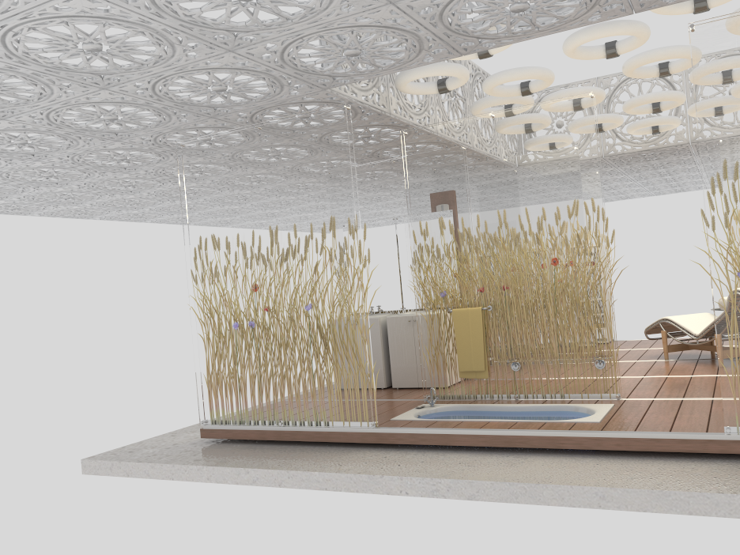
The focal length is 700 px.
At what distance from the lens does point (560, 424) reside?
512cm

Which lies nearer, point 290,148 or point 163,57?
point 163,57

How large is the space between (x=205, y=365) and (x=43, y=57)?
2915mm

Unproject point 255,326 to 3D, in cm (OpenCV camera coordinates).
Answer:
(-99, 43, 608)

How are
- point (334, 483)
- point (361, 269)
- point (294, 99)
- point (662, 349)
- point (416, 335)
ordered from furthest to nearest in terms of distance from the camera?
point (662, 349) > point (416, 335) > point (294, 99) > point (361, 269) > point (334, 483)

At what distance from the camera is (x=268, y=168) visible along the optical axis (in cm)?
597

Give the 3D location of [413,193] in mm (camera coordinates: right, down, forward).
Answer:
(419, -804, 6712)

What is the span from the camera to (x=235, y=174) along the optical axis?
20.1 ft

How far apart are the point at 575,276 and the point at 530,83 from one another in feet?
7.72

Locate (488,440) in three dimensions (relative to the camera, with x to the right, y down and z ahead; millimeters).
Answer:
(875, 1201, 5142)

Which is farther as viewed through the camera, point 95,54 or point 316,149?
point 316,149

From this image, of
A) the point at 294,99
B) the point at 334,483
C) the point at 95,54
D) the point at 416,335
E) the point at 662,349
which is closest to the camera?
the point at 95,54

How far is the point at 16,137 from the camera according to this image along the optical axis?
257 inches

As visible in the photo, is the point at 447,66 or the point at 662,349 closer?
the point at 447,66

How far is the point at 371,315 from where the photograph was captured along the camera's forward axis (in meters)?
8.21

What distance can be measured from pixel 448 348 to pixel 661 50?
3382 mm

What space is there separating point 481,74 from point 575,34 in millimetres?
3884

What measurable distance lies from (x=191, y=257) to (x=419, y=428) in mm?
2603

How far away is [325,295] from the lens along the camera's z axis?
5740 mm

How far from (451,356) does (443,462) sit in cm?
172

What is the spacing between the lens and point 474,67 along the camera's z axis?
9.45 m

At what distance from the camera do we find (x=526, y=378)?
6247mm

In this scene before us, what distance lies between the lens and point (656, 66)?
7071 mm
